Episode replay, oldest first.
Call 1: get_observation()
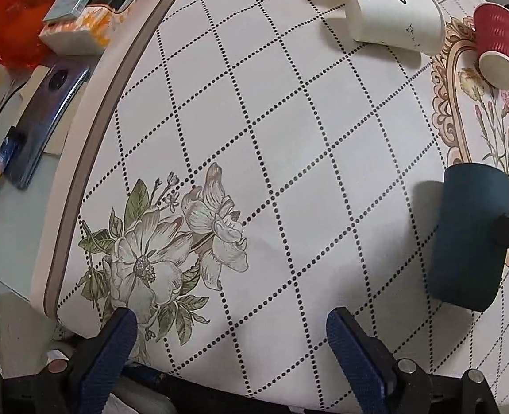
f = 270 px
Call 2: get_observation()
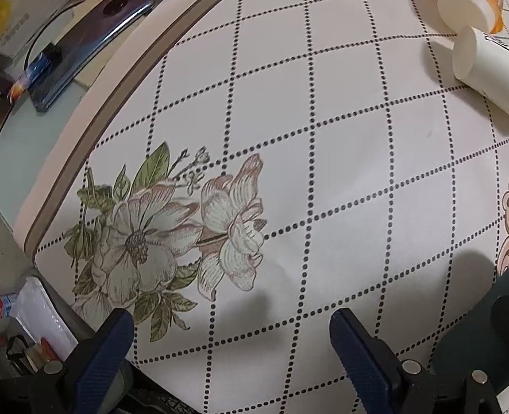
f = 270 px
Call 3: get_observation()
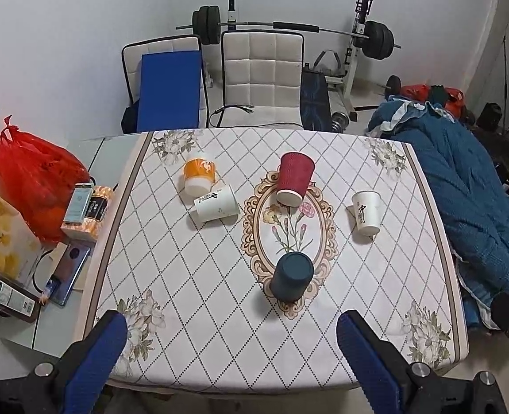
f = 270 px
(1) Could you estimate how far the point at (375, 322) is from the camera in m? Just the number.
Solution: 0.495
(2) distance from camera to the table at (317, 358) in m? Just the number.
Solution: 0.452
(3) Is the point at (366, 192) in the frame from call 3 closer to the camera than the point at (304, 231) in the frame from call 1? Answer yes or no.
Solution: No
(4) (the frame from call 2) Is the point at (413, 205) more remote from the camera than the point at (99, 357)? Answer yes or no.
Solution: Yes
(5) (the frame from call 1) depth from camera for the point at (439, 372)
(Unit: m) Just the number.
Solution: 0.187
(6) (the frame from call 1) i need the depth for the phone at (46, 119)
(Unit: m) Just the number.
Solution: 0.227
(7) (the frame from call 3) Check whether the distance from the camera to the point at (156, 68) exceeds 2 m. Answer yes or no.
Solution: No
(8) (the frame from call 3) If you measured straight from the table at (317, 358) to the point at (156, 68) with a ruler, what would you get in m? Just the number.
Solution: 1.313
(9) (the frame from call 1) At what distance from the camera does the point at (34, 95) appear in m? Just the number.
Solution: 0.232
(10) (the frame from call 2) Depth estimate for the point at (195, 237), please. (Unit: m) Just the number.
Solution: 0.176
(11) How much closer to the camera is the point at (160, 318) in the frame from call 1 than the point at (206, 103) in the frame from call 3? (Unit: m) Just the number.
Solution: 1.188
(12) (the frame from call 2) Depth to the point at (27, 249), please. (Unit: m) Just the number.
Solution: 0.182
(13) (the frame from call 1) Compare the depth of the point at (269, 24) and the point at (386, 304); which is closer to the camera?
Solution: point at (386, 304)
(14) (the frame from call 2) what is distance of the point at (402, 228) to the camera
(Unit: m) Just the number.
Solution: 0.170
